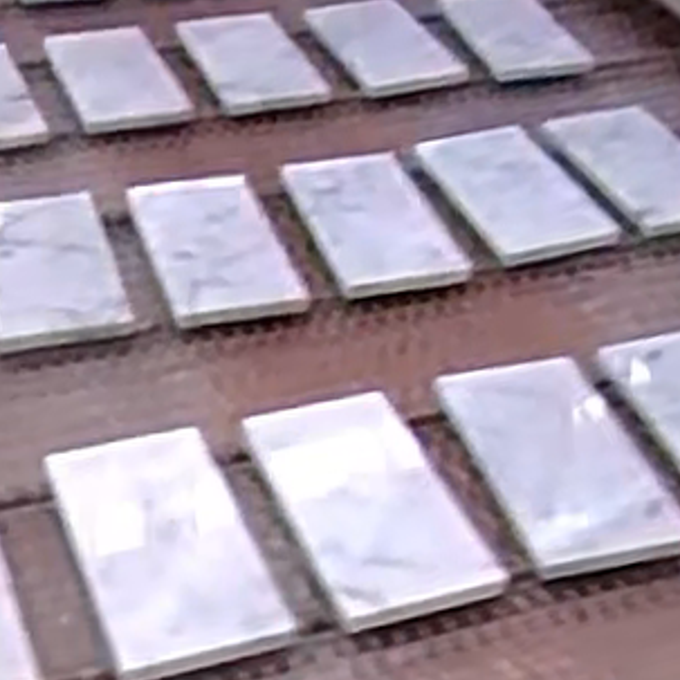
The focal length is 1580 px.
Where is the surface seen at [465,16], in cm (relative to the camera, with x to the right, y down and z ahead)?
(11.6, -29.9, 144.7)

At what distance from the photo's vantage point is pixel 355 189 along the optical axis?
113.3cm

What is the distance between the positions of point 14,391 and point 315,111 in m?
0.435

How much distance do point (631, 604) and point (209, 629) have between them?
20.8cm

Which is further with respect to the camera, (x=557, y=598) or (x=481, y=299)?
(x=481, y=299)

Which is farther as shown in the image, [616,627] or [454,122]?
[454,122]

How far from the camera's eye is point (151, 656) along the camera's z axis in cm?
72.7

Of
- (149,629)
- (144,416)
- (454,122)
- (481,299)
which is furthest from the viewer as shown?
(454,122)

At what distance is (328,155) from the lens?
119.7cm

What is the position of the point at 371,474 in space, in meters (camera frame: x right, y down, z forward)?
(0.016, 0.070, 0.832)

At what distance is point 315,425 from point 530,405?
0.129 meters

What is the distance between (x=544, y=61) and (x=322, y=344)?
1.640ft

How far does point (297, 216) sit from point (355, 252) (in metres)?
0.069

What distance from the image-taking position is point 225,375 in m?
0.942

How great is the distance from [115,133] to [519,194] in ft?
1.065

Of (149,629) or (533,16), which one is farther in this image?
(533,16)

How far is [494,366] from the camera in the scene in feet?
3.053

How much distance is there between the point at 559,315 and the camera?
989 millimetres

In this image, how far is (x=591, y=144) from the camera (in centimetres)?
121.1

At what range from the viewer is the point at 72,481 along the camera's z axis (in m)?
0.825

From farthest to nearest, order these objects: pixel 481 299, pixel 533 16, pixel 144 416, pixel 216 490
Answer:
pixel 533 16
pixel 481 299
pixel 144 416
pixel 216 490

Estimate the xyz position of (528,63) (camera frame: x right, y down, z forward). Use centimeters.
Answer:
(16.4, -24.0, 136.1)

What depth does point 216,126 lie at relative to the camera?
122.3cm
